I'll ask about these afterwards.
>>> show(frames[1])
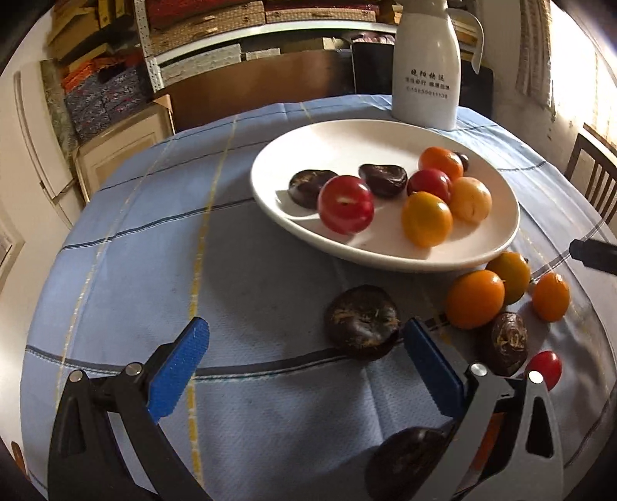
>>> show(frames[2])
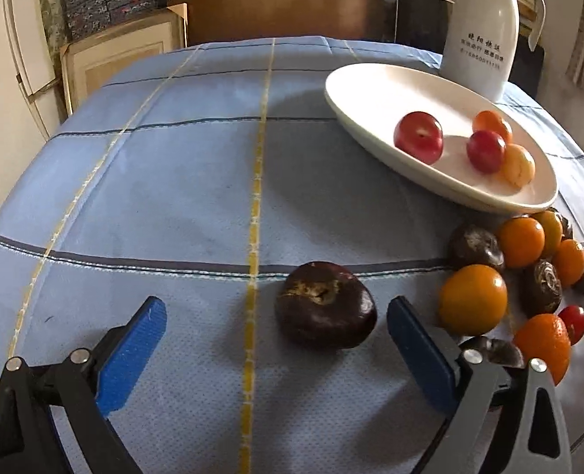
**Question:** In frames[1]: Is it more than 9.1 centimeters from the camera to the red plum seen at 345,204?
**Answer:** Yes

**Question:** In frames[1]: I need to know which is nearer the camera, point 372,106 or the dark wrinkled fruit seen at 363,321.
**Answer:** dark wrinkled fruit seen at 363,321

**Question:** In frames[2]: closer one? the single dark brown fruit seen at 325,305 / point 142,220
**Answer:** single dark brown fruit seen at 325,305

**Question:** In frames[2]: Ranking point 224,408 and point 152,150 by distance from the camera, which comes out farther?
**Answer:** point 152,150

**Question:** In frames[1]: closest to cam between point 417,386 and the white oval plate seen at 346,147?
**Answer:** point 417,386

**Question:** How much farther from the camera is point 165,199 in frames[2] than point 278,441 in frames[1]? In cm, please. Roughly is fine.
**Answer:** 9

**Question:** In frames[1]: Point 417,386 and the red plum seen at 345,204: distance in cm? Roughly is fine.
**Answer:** 12

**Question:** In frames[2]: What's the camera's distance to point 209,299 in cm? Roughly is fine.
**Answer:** 14

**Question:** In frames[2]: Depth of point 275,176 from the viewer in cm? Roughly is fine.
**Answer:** 20

